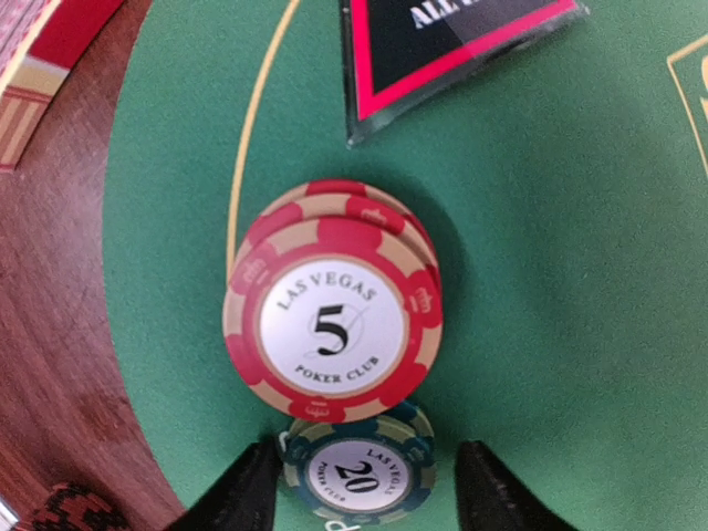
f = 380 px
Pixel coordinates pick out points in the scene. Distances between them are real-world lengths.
straight-line distance the spot at pixel (174, 229) to the spot at pixel (423, 373) - 0.063m
the spot at pixel (437, 500) z distance from camera - 0.100m
spatial distance the spot at pixel (437, 500) to the spot at pixel (259, 120) - 0.118m
the spot at pixel (285, 356) ↔ the spot at pixel (558, 144) distance - 0.078m
distance from camera to the spot at pixel (285, 356) - 0.066m
camera range to the spot at pixel (558, 144) - 0.080m
